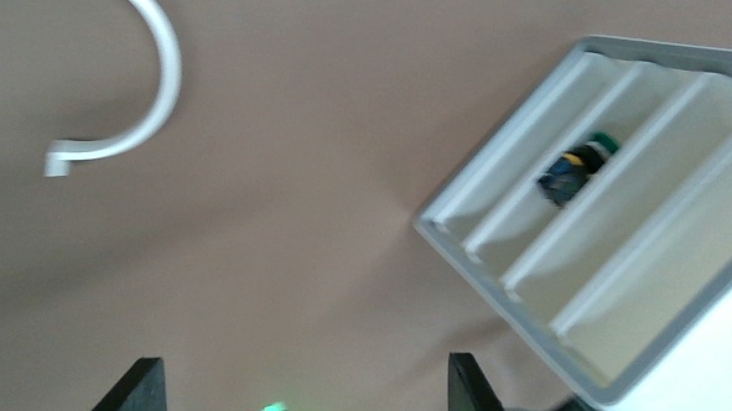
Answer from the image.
To get the tool pointing straight at the green-capped button at pixel (x=577, y=168), which way do I go and by how much? Round it.
=> 23 cm right, 5 cm up
Find the depth of the green-capped button at pixel (x=577, y=168). Round it.
=> Approximately 45 cm
